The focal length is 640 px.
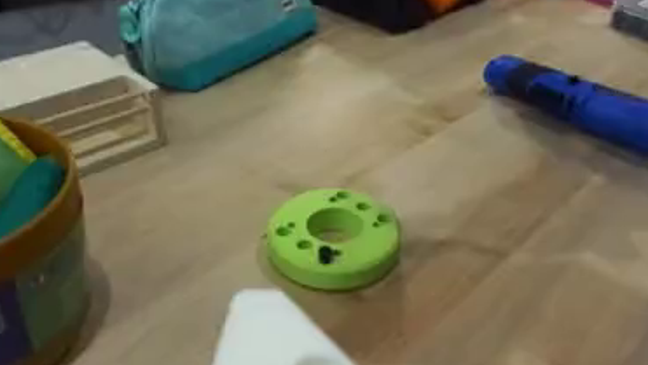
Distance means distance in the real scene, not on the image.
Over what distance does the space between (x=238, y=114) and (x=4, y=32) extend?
1.024 metres

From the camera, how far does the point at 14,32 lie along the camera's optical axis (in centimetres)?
140.6

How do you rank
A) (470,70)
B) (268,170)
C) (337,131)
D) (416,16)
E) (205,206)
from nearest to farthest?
(205,206), (268,170), (337,131), (470,70), (416,16)

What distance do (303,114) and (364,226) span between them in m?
0.196

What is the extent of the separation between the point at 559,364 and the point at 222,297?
206 millimetres

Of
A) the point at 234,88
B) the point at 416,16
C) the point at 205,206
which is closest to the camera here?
the point at 205,206

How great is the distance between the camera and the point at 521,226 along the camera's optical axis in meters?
0.460

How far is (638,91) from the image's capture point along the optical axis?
65.8cm

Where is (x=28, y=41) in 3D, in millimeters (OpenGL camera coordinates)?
(-585, 281, -1379)

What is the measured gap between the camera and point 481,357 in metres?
0.357

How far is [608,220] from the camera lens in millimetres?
468

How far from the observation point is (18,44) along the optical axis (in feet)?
4.476

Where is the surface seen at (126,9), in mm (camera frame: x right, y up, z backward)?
(-168, 148, -585)

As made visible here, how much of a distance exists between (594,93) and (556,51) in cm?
19.8

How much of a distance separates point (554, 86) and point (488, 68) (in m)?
0.074

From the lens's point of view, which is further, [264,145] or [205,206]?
[264,145]

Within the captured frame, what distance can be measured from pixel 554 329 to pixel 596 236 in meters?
0.110

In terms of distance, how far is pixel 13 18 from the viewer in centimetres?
145.9

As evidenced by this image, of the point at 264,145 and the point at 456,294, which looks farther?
the point at 264,145

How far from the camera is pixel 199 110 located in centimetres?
58.8

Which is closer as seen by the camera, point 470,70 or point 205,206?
point 205,206

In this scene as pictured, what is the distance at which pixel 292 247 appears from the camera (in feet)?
1.331

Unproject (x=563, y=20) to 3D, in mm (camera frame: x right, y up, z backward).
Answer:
(316, 215, -823)
